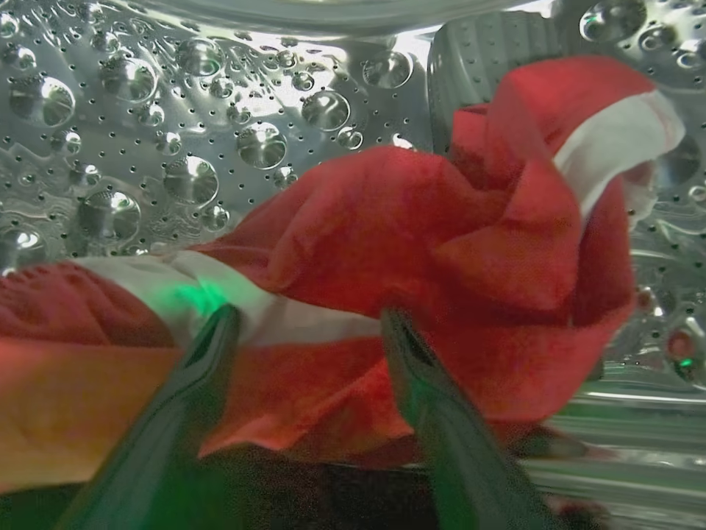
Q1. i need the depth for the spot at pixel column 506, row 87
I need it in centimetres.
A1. 13.3 centimetres

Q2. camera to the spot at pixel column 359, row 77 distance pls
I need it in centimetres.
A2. 21.2 centimetres

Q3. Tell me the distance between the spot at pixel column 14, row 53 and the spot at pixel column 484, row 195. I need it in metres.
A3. 0.220 metres

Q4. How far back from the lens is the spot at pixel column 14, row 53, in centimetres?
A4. 15.5 centimetres

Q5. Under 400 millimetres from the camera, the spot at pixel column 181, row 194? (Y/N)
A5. Y

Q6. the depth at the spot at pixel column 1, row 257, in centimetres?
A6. 13.5 centimetres

